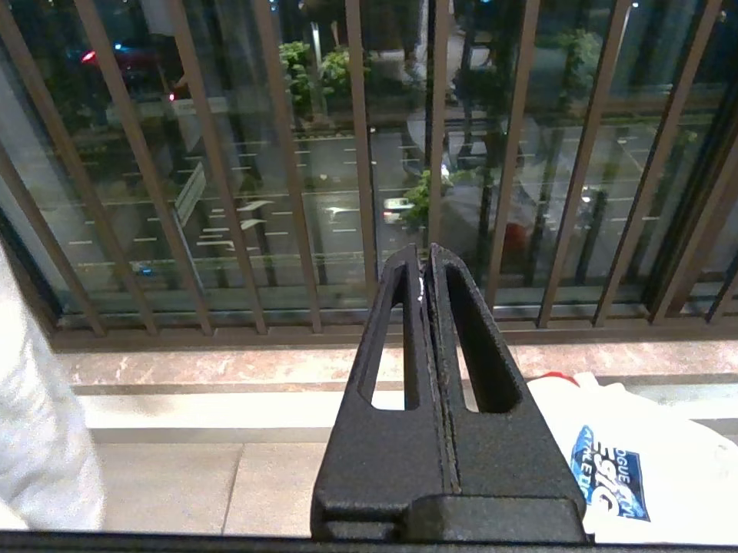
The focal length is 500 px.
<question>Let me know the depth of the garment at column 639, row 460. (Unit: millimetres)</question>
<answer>875 millimetres.</answer>
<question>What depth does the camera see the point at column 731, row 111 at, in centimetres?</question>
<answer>83.1 centimetres.</answer>
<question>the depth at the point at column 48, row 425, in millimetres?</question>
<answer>659 millimetres.</answer>
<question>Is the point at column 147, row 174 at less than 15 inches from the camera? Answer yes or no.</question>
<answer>No.</answer>
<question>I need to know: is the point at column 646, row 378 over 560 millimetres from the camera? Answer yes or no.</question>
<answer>Yes.</answer>
